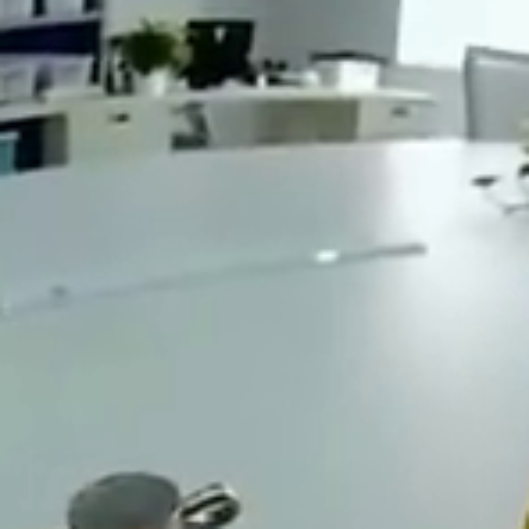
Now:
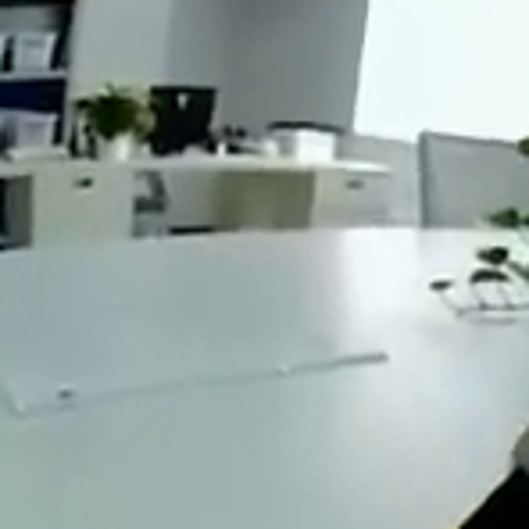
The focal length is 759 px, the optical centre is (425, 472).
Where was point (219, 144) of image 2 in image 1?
[259, 77]
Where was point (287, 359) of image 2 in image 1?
[318, 250]
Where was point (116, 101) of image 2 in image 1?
[151, 37]
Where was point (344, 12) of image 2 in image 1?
out of view
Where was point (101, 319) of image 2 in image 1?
[114, 224]
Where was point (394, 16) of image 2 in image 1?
out of view
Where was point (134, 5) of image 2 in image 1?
out of view
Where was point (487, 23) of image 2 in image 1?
out of view
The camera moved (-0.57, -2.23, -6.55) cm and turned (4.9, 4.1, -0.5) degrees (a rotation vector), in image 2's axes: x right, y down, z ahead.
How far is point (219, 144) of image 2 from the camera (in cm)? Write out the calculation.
In image 1: (259, 77)
Lens distortion: too large to triangulate
Estimated depth: about 362.5 cm
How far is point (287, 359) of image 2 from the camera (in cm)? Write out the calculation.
In image 1: (318, 250)
Lens distortion: too large to triangulate
Estimated depth: about 56.4 cm
